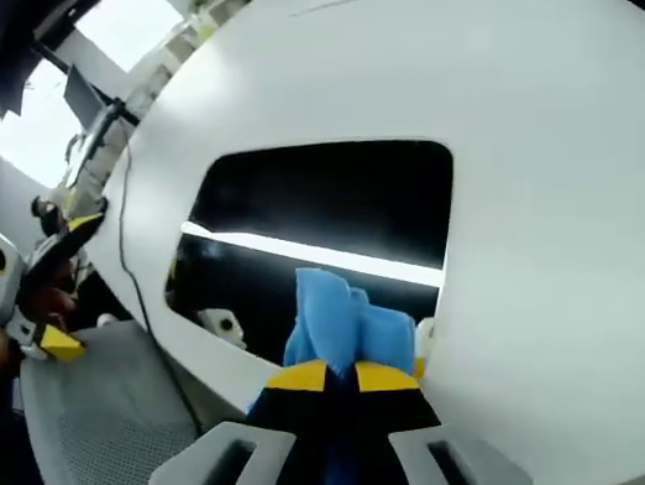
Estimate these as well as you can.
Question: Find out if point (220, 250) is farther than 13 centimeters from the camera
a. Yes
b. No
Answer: a

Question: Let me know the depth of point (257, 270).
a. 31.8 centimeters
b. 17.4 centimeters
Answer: b

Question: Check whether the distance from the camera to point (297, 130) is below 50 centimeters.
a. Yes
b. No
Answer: a

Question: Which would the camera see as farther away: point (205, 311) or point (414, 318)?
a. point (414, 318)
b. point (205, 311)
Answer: b

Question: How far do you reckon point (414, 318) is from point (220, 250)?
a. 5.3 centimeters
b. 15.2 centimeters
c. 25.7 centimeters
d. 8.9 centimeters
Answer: b

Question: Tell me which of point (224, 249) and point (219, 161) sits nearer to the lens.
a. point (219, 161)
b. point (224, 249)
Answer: b

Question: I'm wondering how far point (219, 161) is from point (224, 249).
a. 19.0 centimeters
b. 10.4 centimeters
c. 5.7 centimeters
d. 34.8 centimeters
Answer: b

